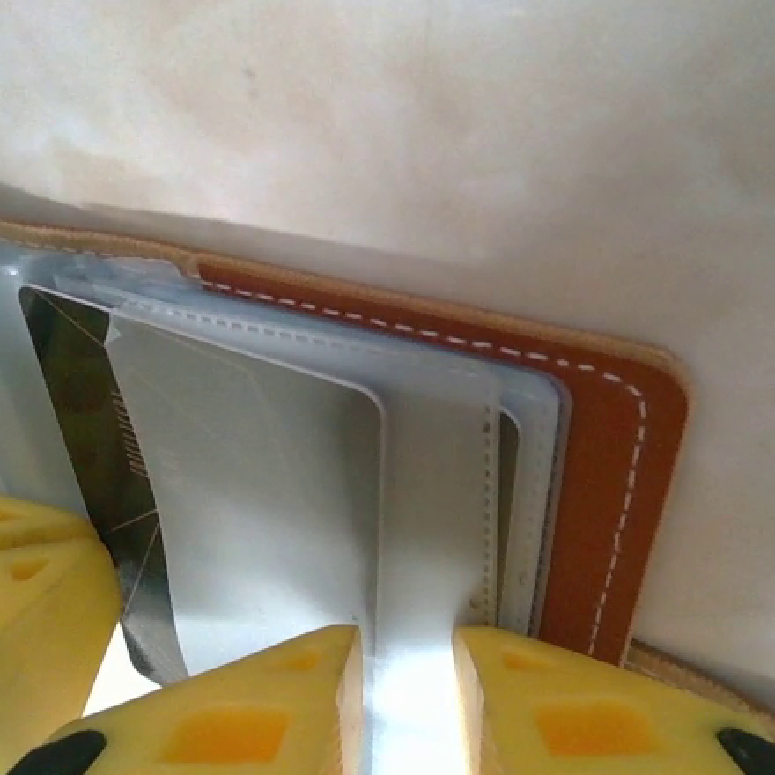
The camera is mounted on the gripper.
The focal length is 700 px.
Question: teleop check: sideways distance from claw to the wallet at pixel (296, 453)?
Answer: 0.014 m to the left

